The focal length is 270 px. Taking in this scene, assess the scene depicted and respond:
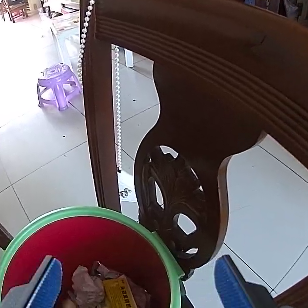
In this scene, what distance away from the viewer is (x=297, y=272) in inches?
35.52

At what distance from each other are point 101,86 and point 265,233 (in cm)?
96.6

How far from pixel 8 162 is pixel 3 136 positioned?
28.5cm

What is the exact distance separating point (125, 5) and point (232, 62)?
149 millimetres

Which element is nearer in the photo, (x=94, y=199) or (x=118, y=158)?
(x=118, y=158)

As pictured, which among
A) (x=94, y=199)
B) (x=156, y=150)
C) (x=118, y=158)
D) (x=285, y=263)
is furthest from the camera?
(x=94, y=199)

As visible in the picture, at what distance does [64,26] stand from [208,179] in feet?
6.14

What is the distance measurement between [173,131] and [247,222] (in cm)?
94.0

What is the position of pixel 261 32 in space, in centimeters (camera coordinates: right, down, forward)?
(7.5, -8.7, 16.3)

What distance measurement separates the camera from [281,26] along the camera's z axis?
5.94 inches

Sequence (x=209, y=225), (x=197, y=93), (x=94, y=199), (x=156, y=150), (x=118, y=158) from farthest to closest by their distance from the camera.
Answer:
1. (x=94, y=199)
2. (x=118, y=158)
3. (x=156, y=150)
4. (x=209, y=225)
5. (x=197, y=93)

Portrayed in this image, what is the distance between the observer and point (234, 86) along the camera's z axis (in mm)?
198

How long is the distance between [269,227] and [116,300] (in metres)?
0.88

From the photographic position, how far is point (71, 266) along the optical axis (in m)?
0.42

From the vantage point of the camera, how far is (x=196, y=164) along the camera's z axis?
0.27 meters

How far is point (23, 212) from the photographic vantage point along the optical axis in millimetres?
1137

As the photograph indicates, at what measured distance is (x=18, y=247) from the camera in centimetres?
31.8

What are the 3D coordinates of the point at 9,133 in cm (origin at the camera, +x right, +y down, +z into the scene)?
(-93.4, -15.8, 157.0)

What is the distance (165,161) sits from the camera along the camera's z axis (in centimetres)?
31.7

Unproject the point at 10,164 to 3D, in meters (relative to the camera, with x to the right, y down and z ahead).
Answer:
(-0.809, 0.040, 1.370)

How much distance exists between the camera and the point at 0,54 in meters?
2.68

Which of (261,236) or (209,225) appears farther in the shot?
(261,236)
